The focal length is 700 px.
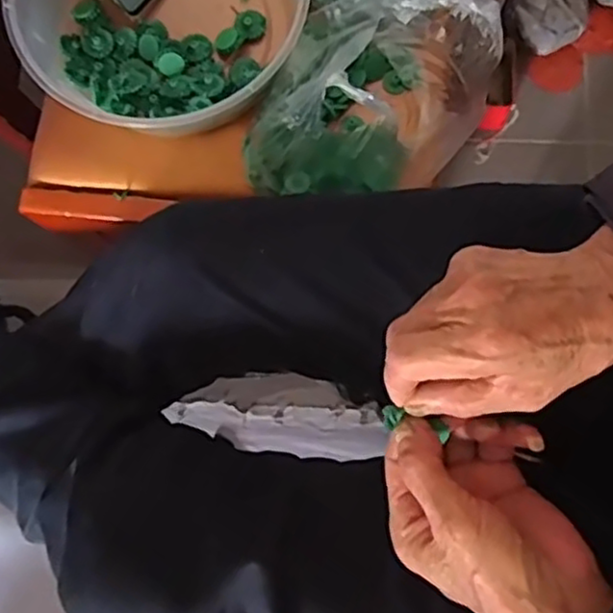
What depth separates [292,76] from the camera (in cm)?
57.9

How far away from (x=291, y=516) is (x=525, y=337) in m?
0.222

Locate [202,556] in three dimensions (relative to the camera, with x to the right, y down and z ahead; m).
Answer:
(-0.061, 0.148, 0.440)

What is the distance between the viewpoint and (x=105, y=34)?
1.997ft

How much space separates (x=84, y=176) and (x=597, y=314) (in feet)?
1.488

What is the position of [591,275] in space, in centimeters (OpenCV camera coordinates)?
(14.3, -1.6, 34.5)

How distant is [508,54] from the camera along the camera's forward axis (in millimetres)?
843

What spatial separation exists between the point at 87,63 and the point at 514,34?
1.709 feet

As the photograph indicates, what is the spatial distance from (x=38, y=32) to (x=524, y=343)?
1.573ft

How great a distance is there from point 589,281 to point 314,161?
0.944 feet

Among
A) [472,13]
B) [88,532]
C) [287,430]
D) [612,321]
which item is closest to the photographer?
[612,321]

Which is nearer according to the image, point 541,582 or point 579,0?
point 541,582

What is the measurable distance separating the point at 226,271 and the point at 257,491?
0.148m

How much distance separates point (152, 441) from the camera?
0.505 m

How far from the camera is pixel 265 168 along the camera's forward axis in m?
0.579

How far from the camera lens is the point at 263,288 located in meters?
0.472

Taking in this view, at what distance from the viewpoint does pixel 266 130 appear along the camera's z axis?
21.50 inches

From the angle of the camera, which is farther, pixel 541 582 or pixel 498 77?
pixel 498 77

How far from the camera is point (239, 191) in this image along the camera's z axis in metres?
0.615

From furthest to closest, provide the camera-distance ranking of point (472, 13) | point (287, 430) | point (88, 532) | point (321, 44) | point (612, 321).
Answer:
1. point (287, 430)
2. point (321, 44)
3. point (472, 13)
4. point (88, 532)
5. point (612, 321)

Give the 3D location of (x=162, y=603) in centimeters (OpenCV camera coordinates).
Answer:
(-7.9, 16.3, 41.2)

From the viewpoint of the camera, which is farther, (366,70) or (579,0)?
(579,0)

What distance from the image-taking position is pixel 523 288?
33.8 centimetres
